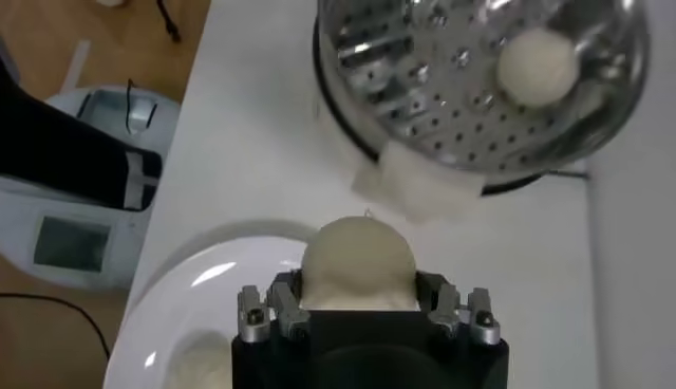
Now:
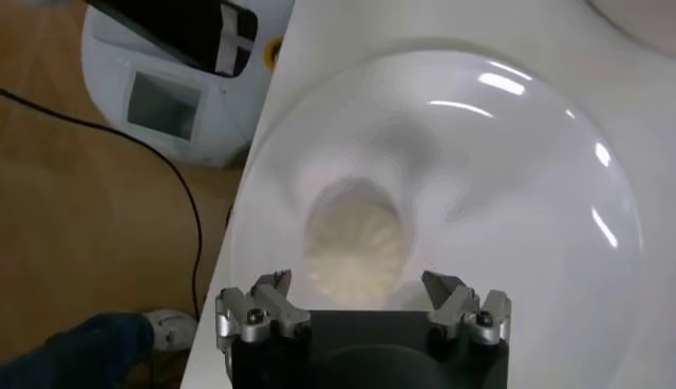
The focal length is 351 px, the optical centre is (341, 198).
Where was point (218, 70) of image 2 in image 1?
[126, 206]
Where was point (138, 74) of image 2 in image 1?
[46, 219]
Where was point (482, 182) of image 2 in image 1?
hidden
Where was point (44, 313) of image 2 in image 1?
out of view
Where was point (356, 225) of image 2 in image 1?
[197, 371]
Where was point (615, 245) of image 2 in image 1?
hidden
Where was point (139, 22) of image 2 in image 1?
[45, 184]
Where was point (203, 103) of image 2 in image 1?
[112, 237]
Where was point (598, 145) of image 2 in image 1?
hidden
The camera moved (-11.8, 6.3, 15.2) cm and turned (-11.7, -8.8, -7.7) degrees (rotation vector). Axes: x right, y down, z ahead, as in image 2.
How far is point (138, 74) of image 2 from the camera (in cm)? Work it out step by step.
Match in image 1: (46, 219)
Lens distortion: small
With the camera's turn undone = (46, 219) rotated by (11.7, 8.8, 7.7) degrees = (128, 116)
Disparity in y = 116 - 74 = 42 px
Pixels from centre = 116 - 198 = -82 px
Depth = (focal length × move down - pixels from centre × move ahead) / disparity = (351 × 6.3 - (-82) × 15.2) / 42 = (2211.3 - (-1246.4)) / 42 = 3457.7 / 42 = 82.3 cm
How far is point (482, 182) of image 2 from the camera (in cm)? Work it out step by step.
Match in image 1: hidden, so can't triangulate
Depth ≈ 28.7 cm
